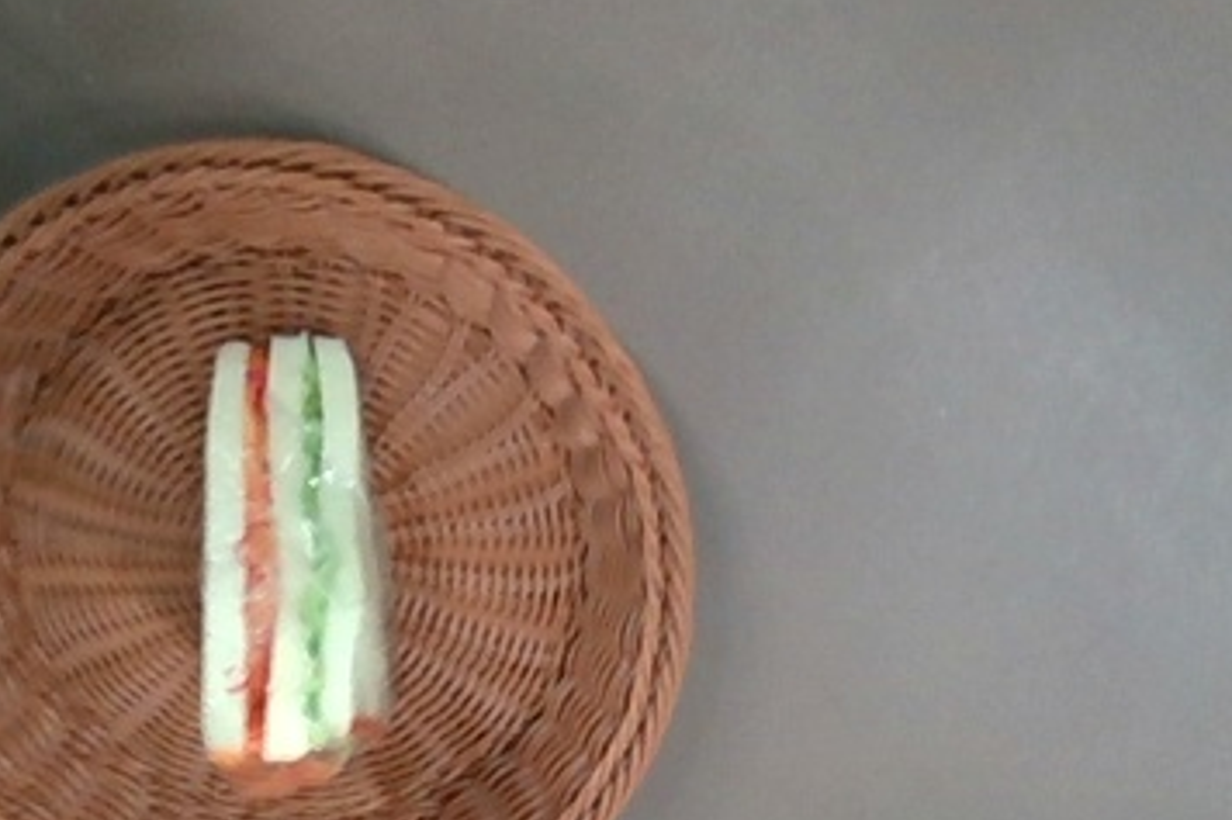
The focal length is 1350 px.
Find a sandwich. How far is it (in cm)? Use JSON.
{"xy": [285, 555], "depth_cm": 41.8}
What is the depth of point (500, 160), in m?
0.467
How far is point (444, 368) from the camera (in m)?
0.472
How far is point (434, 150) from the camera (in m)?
0.468
